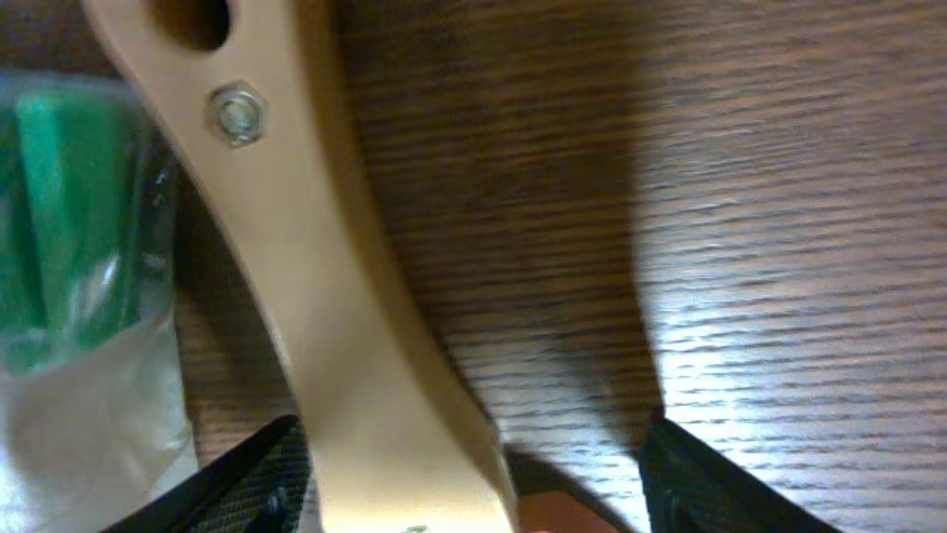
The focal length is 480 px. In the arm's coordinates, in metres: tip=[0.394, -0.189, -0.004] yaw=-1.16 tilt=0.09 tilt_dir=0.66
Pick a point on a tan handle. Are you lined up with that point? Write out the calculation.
Tan handle: pixel (409, 467)
Where the gripper would land: (468, 441)
Offset right in the picture ≈ -0.009 m
Offset up in the picture ≈ 0.012 m (measured in the arm's xy plane; from this camera angle, the point appears below the landing spot)
Picture right, in the arm's axes = (cos(yaw), sin(yaw)) = (cos(-1.16), sin(-1.16)) = (0.399, -0.917)
Picture up, in the arm's axes = (-sin(yaw), cos(yaw)) = (0.917, 0.399)
Move = offset right · picture right + offset up · picture up = -0.009 · (0.399, -0.917) + 0.012 · (0.917, 0.399) = (0.007, 0.013) m
New position = tip + move = (0.394, -0.189) + (0.007, 0.013) = (0.401, -0.176) m
Length of the move = √(0.007² + 0.013²) = 0.015 m
Lined up (within 0.02 m)? 0.015 < 0.02, so yes
